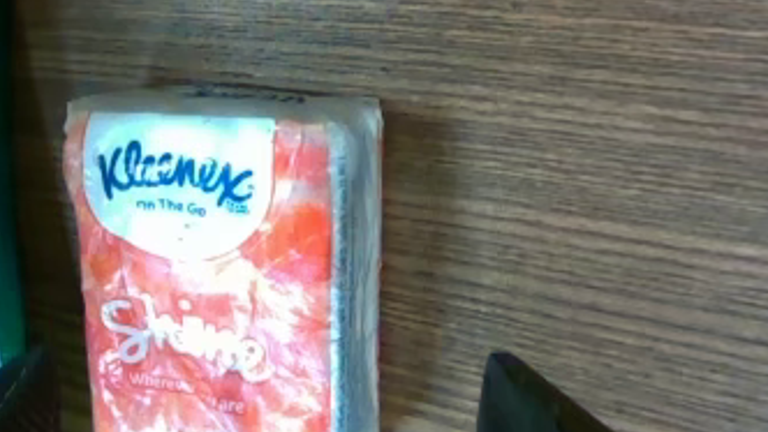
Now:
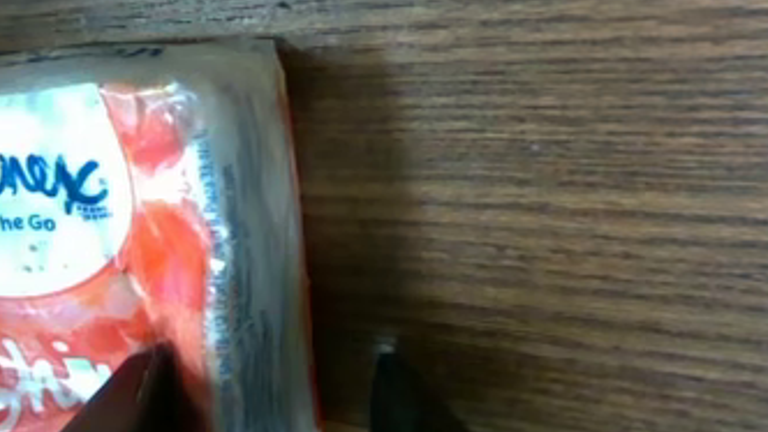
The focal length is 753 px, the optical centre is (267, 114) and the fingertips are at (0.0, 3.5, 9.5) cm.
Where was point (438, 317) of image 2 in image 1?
[456, 290]
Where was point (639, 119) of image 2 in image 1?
[605, 175]
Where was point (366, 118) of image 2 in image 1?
[428, 152]
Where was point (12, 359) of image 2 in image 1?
[145, 310]
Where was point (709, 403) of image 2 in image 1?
[624, 359]
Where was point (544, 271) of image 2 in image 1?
[533, 265]
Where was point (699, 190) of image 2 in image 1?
[635, 223]
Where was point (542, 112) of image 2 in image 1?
[546, 162]
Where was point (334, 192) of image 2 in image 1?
[396, 198]
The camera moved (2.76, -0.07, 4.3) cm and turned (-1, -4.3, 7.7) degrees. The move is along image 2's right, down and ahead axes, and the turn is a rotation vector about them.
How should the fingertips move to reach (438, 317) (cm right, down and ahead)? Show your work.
Match in image 1: (456, 290)
Lens distortion: small
Without the rotation = (456, 290) rotated by (1, 4.3, -7.7) degrees = (538, 249)
Disparity in x = 538 - 438 = 100 px
Pixels from centre = 538 - 267 = 271 px
Depth = (focal length * move right - pixels from centre * move ahead) / disparity = (753 * 2.76 - 271 * 4.3) / 100 = (2078.28 - 1165.3) / 100 = 912.98 / 100 = 9.1 cm
Right of the camera = (x - centre x) * depth / focal length = (438 - 267) * 9.1 / 753 = 2.1 cm
Down from the camera = (y - centre y) * depth / focal length = (317 - 114) * 9.1 / 753 = 2.5 cm
Offset = (right, down, depth) - fingertips = (2.1, 2.5, 9.1) - (0.0, 3.5, 9.5) = (2.1, -1.0, -0.4) cm
Between the fingers? maybe
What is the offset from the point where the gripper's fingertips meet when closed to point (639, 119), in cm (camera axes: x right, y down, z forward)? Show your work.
Match in image 1: (605, 175)
Lens distortion: small
Without the rotation = (605, 175) rotated by (1, 4.3, -7.7) degrees = (679, 112)
Disparity in x = 679 - 639 = 40 px
Pixels from centre = 679 - 267 = 412 px
Depth = (focal length * move right - pixels from centre * move ahead) / disparity = (753 * 2.76 - 412 * 4.3) / 40 = (2078.28 - 1771.6) / 40 = 306.68 / 40 = 7.7 cm
Right of the camera = (x - centre x) * depth / focal length = (639 - 267) * 7.7 / 753 = 3.8 cm
Down from the camera = (y - centre y) * depth / focal length = (119 - 114) * 7.7 / 753 = 0.1 cm
Offset = (right, down, depth) - fingertips = (3.8, 0.1, 7.7) - (0.0, 3.5, 9.5) = (3.8, -3.4, -1.8) cm
Between the fingers? no
